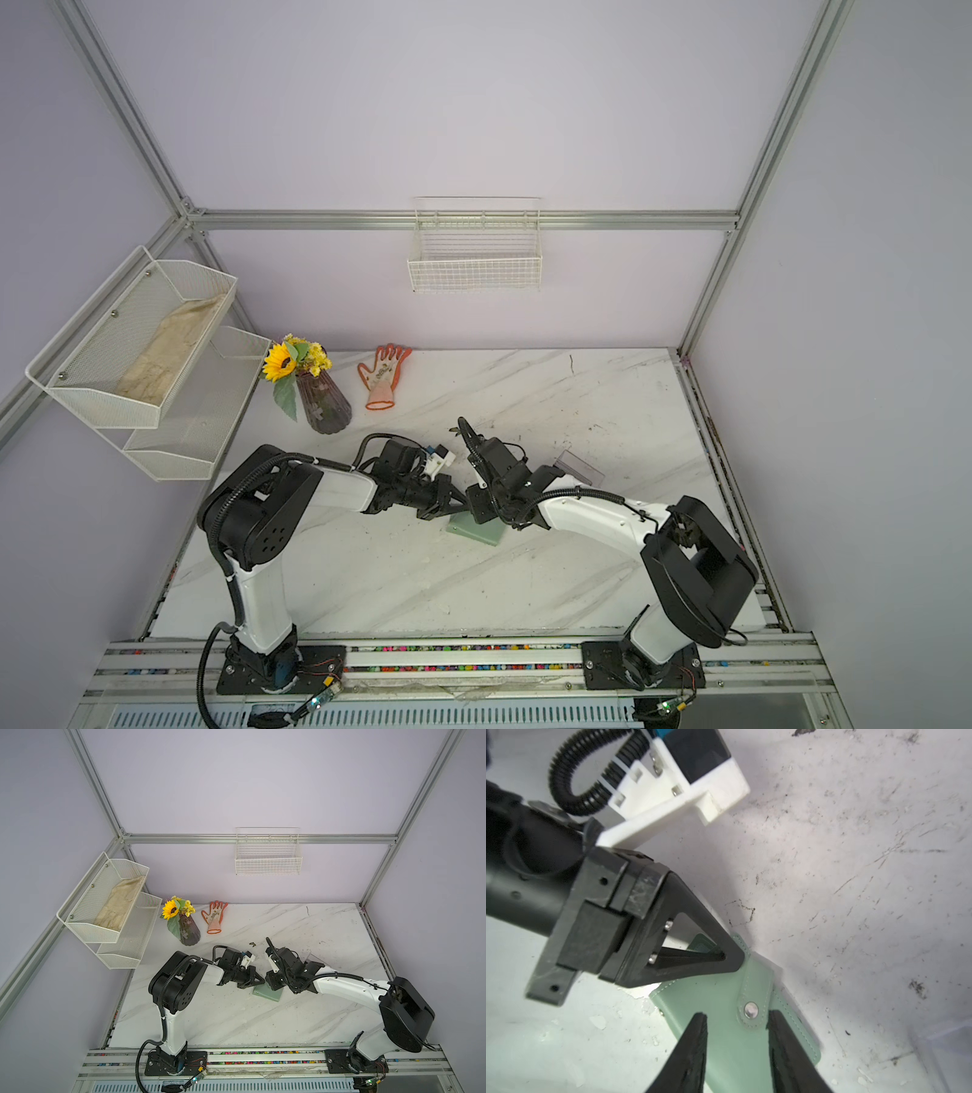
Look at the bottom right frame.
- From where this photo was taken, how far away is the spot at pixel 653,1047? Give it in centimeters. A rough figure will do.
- 17 cm
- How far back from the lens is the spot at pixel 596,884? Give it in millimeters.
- 87 mm
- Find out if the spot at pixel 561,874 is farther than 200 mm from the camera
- no
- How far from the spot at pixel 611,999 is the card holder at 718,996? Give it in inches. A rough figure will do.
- 4 in
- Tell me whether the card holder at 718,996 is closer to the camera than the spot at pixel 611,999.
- yes
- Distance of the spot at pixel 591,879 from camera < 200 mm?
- yes
